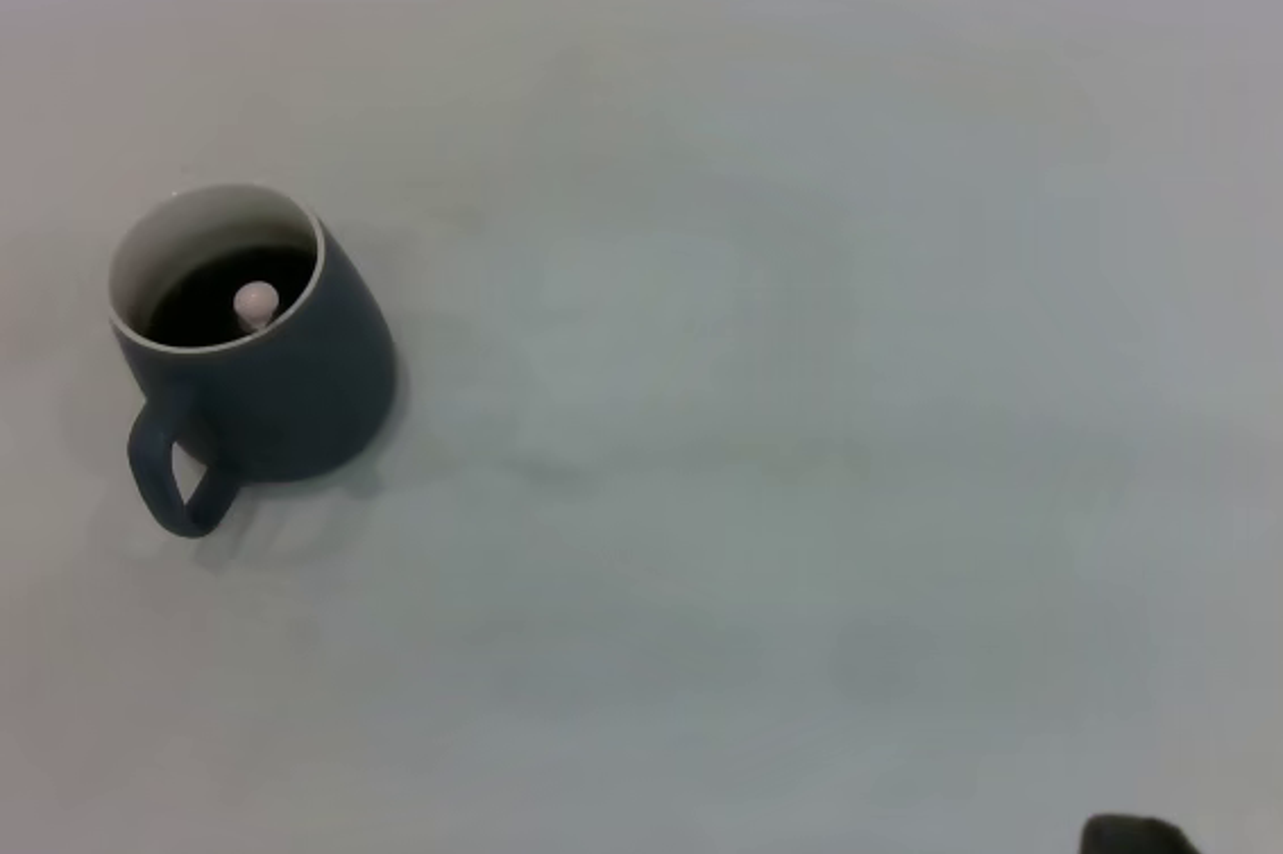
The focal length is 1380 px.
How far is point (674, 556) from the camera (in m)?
0.539
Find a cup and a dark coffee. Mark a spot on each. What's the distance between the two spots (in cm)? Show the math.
Cup: pixel (279, 404), depth ≈ 51.8 cm
Dark coffee: pixel (193, 318), depth ≈ 52.8 cm
Difference in the image plane ≈ 4.9 cm
Depth difference = 52.8 − 51.8 = 1.0 cm
Total distance = √(difference in the image plane² + depth difference²) = √(4.9² + 1.0²) = 5.0 cm
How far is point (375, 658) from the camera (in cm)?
51.9
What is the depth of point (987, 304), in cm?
59.8
